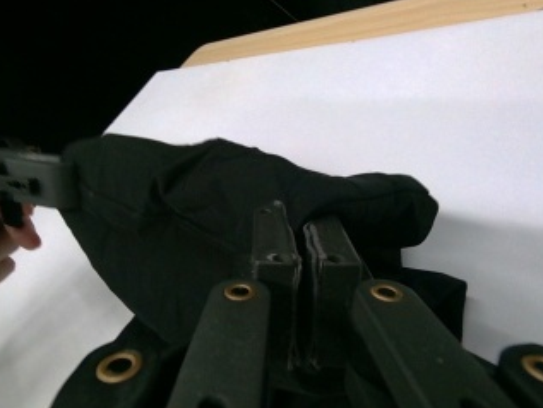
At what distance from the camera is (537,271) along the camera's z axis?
0.161 m

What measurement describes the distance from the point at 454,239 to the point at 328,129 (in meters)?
0.143

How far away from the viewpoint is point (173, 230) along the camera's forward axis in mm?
170

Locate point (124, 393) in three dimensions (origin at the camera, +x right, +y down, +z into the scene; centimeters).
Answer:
(-1.9, 2.5, 4.8)

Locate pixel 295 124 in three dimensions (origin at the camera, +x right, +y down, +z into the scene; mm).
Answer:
(21, -70, 327)

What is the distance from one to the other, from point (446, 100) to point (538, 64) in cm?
5.3

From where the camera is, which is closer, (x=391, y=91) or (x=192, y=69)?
(x=391, y=91)

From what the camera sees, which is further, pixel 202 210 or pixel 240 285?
pixel 202 210

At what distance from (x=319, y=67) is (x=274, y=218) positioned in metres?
0.308

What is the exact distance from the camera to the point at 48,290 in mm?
373

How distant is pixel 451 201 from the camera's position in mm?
203

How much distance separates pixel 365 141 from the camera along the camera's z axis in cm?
26.7

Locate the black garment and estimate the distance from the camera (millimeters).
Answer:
(182,204), 160 millimeters

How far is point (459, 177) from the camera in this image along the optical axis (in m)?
0.210

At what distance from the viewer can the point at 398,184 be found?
0.128 meters

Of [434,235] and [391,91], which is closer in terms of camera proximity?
[434,235]

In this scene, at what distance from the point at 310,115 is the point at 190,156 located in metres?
0.178

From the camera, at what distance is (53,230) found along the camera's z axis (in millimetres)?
461
